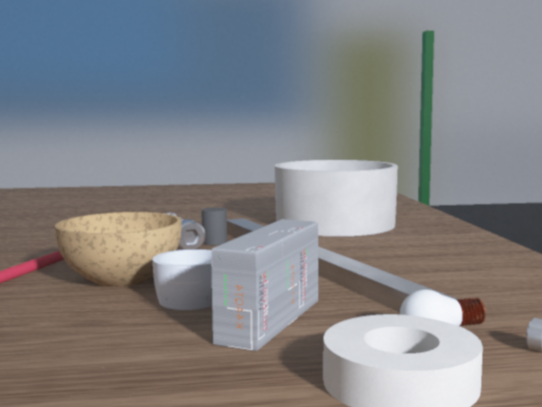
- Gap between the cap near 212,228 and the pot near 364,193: 6.9 cm
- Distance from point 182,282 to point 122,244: 5.3 cm
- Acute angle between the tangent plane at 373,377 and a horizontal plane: 90 degrees
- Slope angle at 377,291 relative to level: 90 degrees
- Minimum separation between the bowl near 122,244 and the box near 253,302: 7.6 cm
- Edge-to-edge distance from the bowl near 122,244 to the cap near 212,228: 8.0 cm
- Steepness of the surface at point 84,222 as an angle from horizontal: 87 degrees
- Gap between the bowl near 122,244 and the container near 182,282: 0.9 cm
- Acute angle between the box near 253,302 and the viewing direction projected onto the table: 24 degrees
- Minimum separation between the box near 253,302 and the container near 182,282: 2.8 cm
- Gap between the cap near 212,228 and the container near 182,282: 13.6 cm
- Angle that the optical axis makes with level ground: 9 degrees
